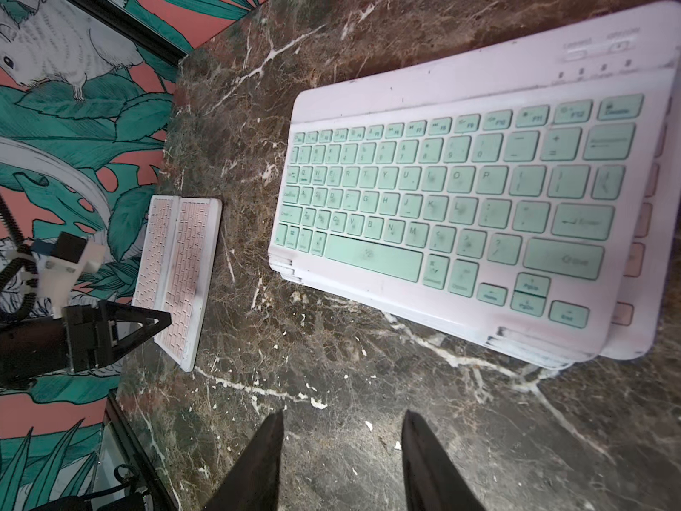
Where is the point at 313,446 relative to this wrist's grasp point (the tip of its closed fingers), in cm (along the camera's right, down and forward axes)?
(-2.6, 11.4, 17.1)

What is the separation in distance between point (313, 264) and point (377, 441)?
0.142m

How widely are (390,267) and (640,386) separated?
14.0cm

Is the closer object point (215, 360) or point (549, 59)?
point (549, 59)

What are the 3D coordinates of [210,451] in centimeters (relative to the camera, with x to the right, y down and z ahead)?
(-17.0, 23.7, 36.5)

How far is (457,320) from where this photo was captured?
0.161 m

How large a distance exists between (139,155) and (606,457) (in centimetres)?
80.7

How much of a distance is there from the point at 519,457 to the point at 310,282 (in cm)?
18.9

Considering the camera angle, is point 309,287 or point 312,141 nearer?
point 312,141

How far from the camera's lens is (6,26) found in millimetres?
471

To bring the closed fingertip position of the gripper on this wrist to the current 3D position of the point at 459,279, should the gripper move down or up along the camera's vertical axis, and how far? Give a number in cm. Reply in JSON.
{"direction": "up", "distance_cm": 4.0}

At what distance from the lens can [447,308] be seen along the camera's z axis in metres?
0.165

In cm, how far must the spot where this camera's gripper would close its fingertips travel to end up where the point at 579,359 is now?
11.2

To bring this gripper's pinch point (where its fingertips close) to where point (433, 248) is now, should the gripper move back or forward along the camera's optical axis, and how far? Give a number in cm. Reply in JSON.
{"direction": "forward", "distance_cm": 7.8}

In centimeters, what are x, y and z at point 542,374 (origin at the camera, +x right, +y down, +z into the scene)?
(12.0, 6.6, 16.9)

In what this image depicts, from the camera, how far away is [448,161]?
0.563 ft

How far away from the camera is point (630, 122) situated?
125 millimetres

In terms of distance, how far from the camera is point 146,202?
2.118 feet

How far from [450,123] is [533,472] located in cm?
19.7

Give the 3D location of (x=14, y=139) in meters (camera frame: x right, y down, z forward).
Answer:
(-0.556, -0.183, 0.488)

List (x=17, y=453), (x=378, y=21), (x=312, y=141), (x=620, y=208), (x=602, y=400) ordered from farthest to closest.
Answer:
(x=17, y=453) > (x=378, y=21) > (x=312, y=141) > (x=602, y=400) > (x=620, y=208)

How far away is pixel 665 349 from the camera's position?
141mm

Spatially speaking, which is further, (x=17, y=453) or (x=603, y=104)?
(x=17, y=453)

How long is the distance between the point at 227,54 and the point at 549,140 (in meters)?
0.513

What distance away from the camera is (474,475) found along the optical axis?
0.182 meters

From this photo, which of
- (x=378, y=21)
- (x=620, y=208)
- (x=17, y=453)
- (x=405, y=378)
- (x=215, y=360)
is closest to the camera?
(x=620, y=208)

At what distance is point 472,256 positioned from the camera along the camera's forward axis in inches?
6.22
